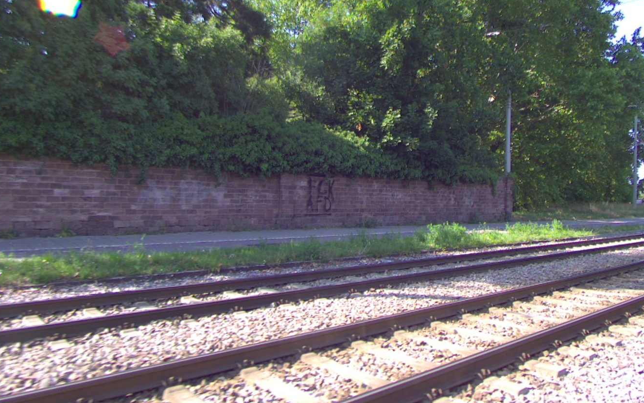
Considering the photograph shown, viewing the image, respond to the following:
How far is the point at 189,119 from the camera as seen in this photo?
15.0 metres

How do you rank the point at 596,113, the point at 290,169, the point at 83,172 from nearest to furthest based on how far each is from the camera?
the point at 83,172
the point at 290,169
the point at 596,113

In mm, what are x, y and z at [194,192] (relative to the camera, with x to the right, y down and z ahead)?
(-3953, -274, 15034)

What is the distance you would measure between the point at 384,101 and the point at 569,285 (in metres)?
13.2

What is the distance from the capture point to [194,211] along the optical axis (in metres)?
15.0

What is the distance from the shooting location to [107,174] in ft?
44.1

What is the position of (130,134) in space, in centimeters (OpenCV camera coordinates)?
(-531, -178, 1344)

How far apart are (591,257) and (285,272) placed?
7.63m

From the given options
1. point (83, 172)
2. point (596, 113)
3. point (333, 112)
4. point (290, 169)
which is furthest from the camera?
point (596, 113)

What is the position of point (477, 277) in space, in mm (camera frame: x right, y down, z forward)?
(2745, 1290, 8490)

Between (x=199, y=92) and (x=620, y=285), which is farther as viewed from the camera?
(x=199, y=92)

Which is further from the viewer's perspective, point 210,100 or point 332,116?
point 332,116

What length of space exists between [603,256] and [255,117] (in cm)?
1067

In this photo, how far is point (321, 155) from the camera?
17.5 meters

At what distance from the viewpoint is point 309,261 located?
1037 cm

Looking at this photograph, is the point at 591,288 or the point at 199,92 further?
the point at 199,92

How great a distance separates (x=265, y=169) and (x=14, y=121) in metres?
6.96

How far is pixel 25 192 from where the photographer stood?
1226cm

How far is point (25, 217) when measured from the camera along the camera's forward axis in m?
12.3

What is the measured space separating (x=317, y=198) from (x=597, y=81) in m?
19.4

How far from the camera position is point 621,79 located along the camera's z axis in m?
30.1

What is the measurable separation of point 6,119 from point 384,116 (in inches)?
512

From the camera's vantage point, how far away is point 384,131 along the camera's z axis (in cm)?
1956
